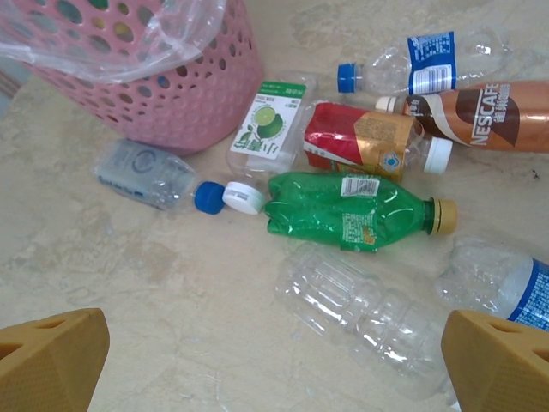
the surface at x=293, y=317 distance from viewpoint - 30.1 cm.
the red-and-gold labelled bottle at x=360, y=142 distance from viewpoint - 29.1 cm.
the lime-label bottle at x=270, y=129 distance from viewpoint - 34.0 cm.
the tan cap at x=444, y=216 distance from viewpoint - 27.1 cm.
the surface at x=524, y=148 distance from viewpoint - 27.4 cm.
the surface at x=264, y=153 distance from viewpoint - 32.9 cm.
